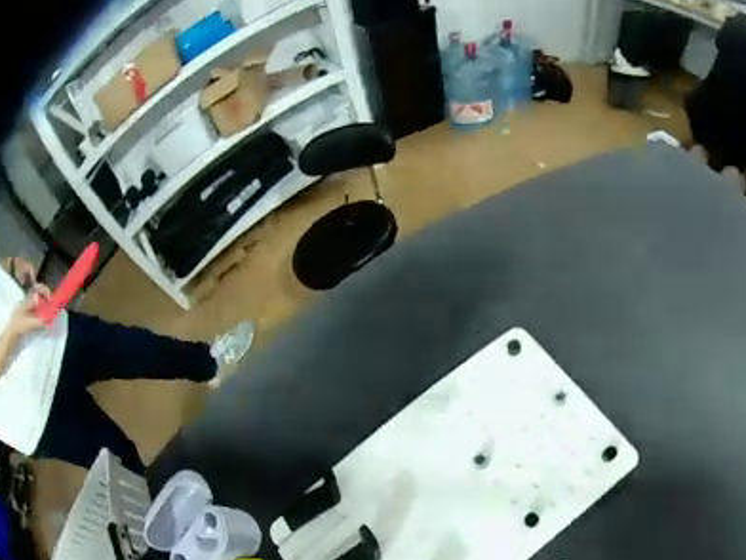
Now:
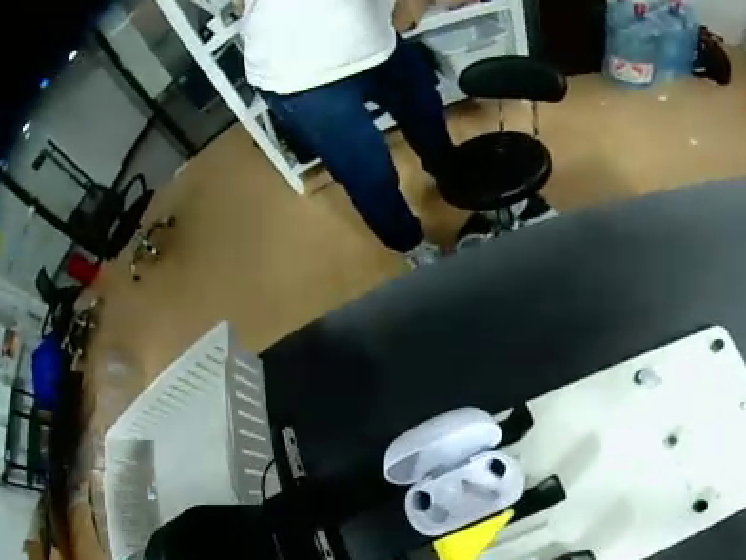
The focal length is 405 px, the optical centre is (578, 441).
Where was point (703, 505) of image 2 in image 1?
[534, 519]
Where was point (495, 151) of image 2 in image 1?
[346, 225]
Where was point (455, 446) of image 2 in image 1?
[189, 508]
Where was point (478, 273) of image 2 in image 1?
[292, 348]
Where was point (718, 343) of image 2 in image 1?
[514, 345]
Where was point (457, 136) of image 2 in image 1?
[313, 218]
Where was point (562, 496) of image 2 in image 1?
[375, 542]
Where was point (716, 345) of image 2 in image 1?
[513, 347]
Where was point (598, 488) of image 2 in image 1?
[425, 527]
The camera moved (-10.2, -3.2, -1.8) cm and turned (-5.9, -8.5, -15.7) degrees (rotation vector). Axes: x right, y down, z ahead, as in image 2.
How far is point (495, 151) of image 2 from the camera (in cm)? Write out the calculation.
In image 1: (346, 225)
Lens distortion: too large to triangulate
Estimated depth ≈ 90.6 cm
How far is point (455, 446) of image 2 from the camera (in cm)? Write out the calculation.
In image 1: (189, 508)
Lens distortion: too large to triangulate
Estimated depth ≈ 14.9 cm
